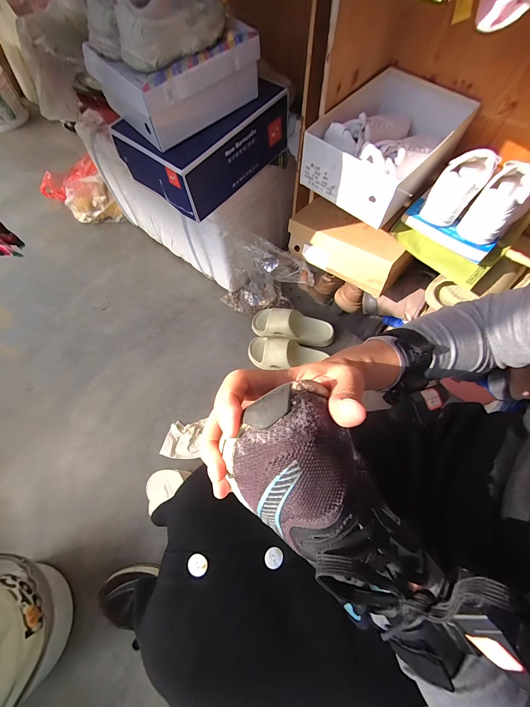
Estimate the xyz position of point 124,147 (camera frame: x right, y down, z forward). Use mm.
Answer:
(-282, -411, 565)

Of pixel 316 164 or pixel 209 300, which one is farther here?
pixel 209 300

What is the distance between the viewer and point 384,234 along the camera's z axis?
594mm

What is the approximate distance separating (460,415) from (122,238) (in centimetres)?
116.4

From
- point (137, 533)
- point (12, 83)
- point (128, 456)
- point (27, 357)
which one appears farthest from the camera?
point (12, 83)

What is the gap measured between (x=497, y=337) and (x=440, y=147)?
426 mm

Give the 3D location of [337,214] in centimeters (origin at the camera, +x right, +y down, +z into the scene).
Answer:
(17.0, -32.9, 66.7)

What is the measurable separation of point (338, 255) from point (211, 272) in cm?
44.8

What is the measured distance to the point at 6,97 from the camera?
1208 mm

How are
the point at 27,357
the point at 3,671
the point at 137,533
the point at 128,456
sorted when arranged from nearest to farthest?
1. the point at 3,671
2. the point at 137,533
3. the point at 128,456
4. the point at 27,357

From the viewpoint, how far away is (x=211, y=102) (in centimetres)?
52.7

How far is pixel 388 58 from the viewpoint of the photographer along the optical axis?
1.752ft

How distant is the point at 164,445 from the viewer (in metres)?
0.756

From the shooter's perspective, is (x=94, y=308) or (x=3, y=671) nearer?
(x=3, y=671)

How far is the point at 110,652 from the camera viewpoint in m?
0.590

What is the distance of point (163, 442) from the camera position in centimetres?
76.1

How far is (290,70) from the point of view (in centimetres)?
70.3

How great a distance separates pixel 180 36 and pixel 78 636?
113.4cm

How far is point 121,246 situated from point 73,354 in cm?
43.7

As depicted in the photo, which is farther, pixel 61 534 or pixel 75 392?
pixel 75 392

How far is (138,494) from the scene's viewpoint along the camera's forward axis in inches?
27.91

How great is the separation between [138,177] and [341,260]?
49.3 cm

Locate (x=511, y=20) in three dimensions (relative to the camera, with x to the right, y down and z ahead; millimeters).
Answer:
(303, -410, 348)
